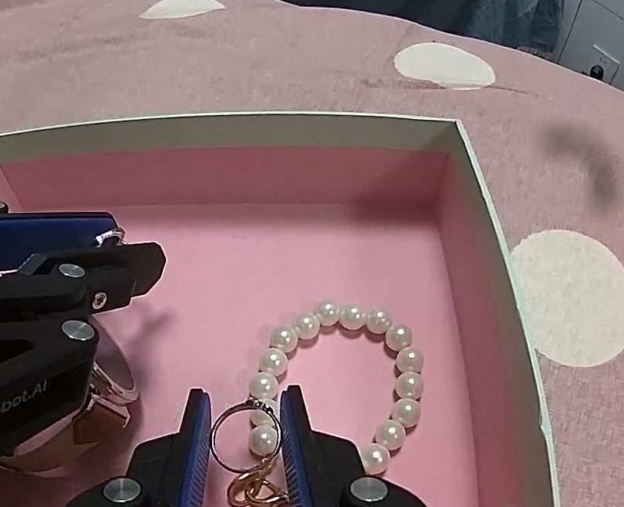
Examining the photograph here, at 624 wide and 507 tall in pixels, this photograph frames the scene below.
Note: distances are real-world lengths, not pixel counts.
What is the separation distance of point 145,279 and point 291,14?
0.263 metres

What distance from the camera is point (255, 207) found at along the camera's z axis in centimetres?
20.0

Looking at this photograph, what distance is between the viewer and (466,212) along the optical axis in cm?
16.2

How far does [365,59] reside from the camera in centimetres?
29.0

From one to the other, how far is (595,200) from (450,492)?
166 millimetres

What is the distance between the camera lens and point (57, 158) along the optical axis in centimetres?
17.5

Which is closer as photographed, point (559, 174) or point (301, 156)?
point (301, 156)

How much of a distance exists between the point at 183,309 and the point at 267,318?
0.104 feet

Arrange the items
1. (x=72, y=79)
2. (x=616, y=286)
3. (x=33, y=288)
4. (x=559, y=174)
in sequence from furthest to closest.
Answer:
(x=72, y=79) > (x=559, y=174) > (x=616, y=286) > (x=33, y=288)

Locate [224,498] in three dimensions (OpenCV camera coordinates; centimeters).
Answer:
(-2.5, 7.5, 12.9)

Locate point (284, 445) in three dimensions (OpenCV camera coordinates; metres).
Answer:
(-0.006, 0.048, 0.111)

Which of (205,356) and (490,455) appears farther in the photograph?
(205,356)

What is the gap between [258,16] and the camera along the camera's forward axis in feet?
1.035

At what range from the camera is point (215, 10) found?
0.322 m

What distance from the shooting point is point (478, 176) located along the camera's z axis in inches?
5.88

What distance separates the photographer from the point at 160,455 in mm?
87

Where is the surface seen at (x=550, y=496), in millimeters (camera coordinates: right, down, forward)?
(57, 54, 88)

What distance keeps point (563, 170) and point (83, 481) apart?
260 millimetres

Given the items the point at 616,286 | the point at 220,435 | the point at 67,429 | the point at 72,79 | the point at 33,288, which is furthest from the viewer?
the point at 72,79

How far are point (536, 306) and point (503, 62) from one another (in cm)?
20.8

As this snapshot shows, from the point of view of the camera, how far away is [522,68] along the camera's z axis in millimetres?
298

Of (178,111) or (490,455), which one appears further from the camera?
(178,111)

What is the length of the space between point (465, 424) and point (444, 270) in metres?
0.064
